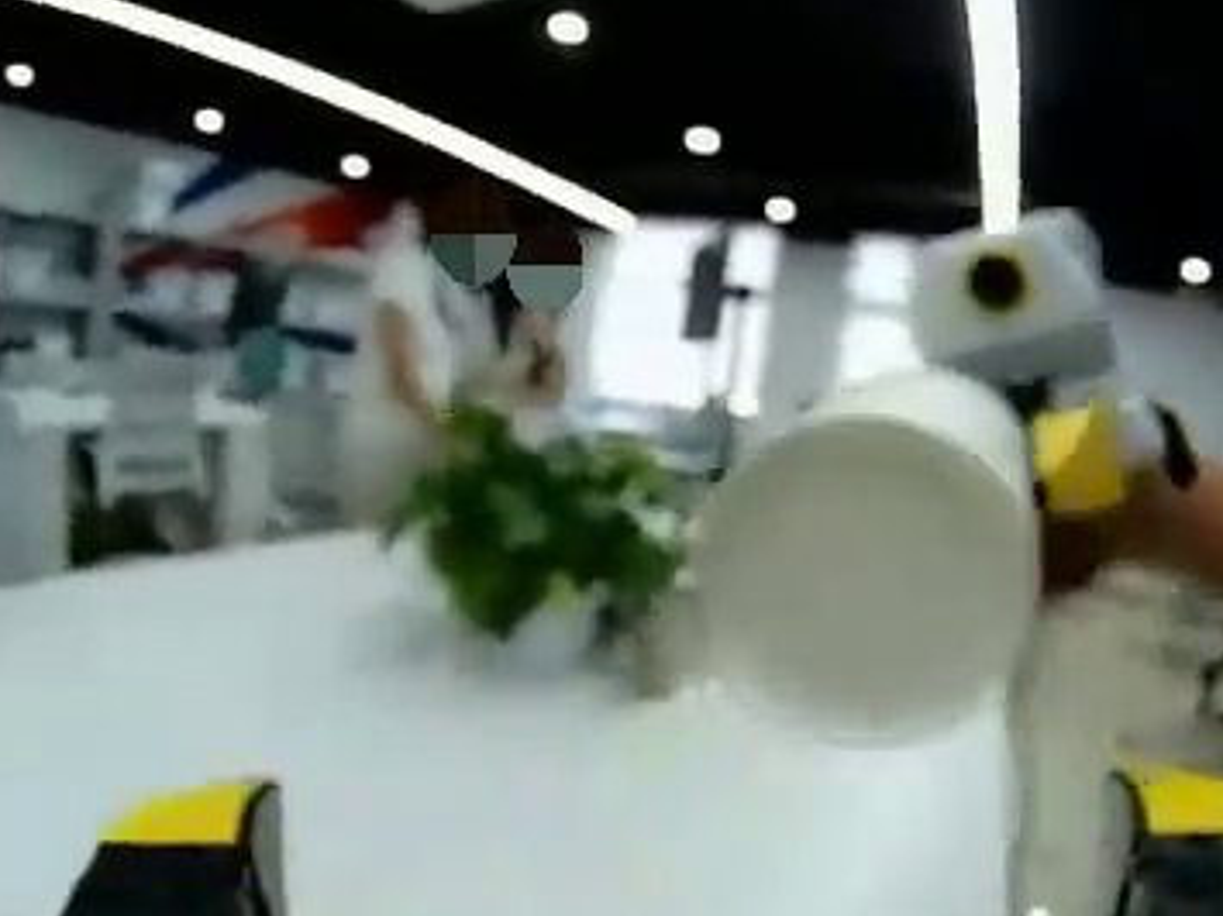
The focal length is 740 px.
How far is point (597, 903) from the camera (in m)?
0.46
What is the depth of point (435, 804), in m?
0.55
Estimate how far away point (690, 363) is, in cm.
615.5
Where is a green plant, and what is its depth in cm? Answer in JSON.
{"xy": [518, 525], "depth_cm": 74.4}
